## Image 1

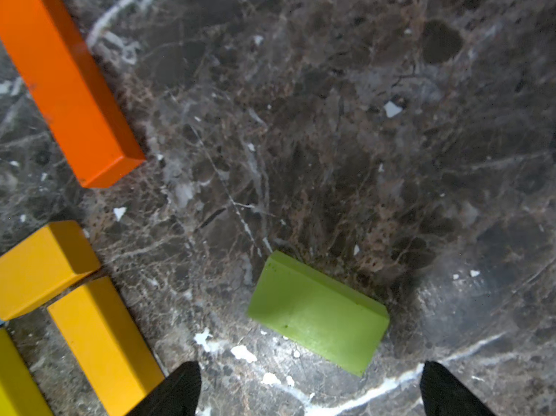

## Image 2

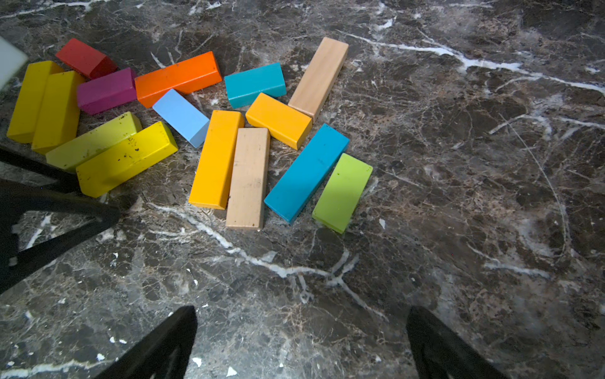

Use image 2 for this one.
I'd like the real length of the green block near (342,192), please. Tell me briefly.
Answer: around 0.062 metres
